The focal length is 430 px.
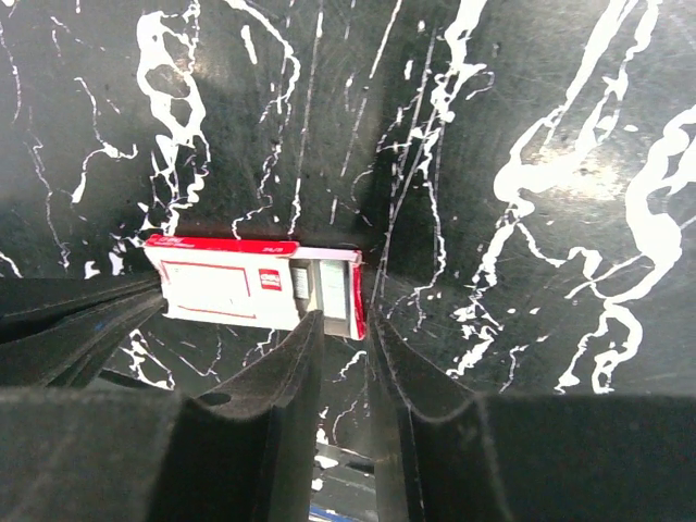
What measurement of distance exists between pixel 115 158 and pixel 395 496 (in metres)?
0.169

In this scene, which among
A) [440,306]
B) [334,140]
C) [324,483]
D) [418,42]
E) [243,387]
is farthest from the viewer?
[324,483]

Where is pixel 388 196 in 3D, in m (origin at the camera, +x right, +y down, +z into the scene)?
(0.014, -0.025, 0.154)

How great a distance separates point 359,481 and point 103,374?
0.573ft

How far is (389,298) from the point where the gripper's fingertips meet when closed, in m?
0.035

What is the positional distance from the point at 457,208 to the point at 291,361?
84mm

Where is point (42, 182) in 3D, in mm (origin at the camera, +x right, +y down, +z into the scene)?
(-138, -38, 191)

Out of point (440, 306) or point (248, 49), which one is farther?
point (440, 306)

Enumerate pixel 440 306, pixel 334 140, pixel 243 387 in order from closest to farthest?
pixel 243 387 → pixel 334 140 → pixel 440 306

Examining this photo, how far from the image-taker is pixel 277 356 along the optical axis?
0.101 meters

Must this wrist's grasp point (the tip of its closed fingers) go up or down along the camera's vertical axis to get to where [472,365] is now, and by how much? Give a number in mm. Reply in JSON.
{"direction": "down", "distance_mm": 24}

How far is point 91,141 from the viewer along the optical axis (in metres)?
0.172

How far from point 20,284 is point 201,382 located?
0.399 ft

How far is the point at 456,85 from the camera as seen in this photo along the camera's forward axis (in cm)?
12.9

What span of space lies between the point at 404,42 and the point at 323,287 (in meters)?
0.095

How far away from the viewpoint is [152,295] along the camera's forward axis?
0.609 ft

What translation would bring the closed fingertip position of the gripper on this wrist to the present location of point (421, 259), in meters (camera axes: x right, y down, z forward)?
(0.029, -0.022, 0.015)

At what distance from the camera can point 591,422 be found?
0.033 meters

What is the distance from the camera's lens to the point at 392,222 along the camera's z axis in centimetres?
15.9

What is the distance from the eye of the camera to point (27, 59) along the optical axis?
0.522ft

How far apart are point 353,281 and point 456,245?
0.043 m

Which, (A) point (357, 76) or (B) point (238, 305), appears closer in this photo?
(A) point (357, 76)

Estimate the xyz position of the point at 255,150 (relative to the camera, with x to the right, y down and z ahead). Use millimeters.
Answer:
(-34, -42, 157)

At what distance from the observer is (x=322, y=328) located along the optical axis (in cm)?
13.8

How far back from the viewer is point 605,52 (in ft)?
0.377

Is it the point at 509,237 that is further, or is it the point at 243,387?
the point at 509,237

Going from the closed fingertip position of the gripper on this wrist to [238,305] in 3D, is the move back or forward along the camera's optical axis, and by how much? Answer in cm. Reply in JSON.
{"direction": "forward", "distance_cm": 3.5}
